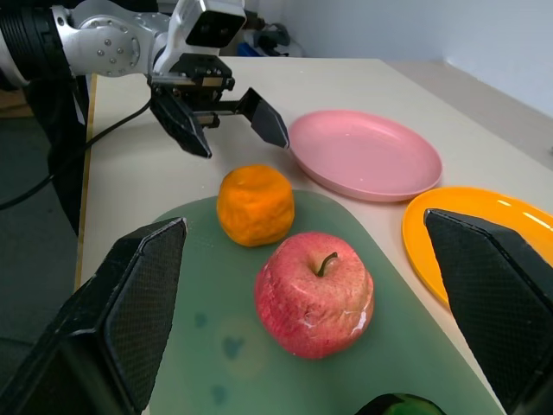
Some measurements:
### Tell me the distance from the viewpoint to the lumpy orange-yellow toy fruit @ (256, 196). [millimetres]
271

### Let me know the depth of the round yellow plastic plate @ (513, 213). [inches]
14.3

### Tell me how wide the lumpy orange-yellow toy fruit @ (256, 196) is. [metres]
0.065

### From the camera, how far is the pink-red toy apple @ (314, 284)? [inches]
8.0

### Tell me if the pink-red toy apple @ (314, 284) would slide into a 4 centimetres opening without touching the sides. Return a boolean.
False

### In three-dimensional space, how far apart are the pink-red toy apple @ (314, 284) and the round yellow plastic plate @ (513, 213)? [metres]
0.288

